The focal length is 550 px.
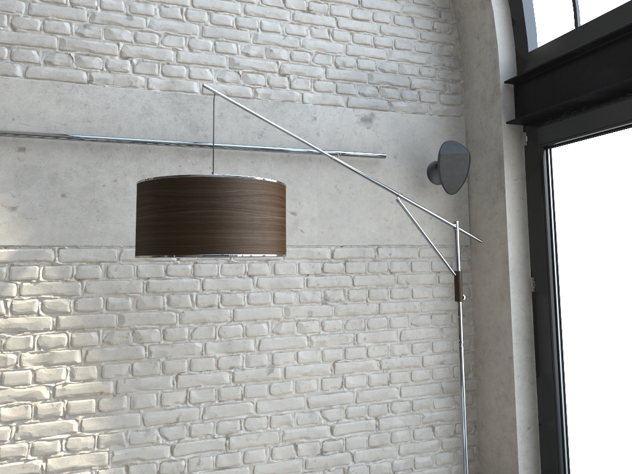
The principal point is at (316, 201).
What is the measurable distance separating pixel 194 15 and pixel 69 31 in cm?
62

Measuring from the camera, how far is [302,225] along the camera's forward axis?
2.95 metres

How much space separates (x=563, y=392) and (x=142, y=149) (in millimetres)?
2468

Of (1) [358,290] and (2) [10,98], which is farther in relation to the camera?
(1) [358,290]

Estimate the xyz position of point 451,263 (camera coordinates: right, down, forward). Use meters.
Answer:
(0.81, 0.37, 3.25)

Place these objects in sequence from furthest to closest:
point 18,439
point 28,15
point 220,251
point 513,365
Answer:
point 513,365 > point 28,15 > point 18,439 > point 220,251

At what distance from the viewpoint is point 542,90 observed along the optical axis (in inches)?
114

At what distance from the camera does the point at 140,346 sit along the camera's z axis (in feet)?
8.57

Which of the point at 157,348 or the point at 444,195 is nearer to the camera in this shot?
the point at 157,348

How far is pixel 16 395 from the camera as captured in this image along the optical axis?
242 centimetres

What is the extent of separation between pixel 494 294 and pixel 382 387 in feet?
2.67

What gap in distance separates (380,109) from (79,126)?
1.62 meters

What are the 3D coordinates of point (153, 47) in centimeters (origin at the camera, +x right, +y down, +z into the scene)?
(-83, -79, 278)

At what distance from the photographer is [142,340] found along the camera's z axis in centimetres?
262

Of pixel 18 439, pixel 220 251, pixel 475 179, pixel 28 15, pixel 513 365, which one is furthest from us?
pixel 475 179

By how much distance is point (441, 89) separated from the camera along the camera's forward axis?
132 inches

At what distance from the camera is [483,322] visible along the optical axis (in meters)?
3.16

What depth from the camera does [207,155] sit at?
2.81 meters

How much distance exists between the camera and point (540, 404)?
2920 mm

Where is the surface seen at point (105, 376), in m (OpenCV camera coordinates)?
(-0.98, 0.81, 2.55)

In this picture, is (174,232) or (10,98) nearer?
(174,232)

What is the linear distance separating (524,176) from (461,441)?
1454mm

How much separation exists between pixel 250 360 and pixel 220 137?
1155 mm
